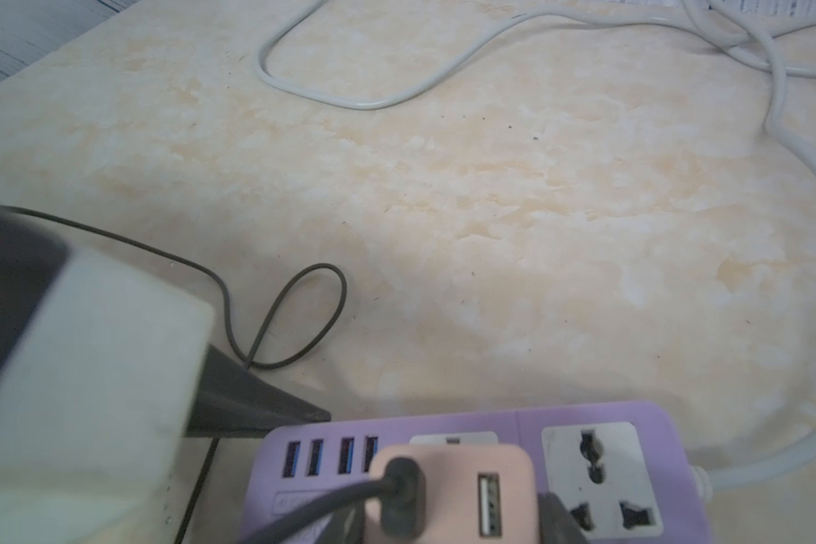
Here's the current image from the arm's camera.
<question>With the power strip seen at 605,452 as the goal, is the required motion of the pale pink plug adapter seen at 479,537 to the left or to the right in the image?</question>
<answer>Right.</answer>
<question>Depth relative to the camera, the power strip seen at 605,452 vs the pale pink plug adapter seen at 479,537: closer or farther?</question>
<answer>Farther.</answer>
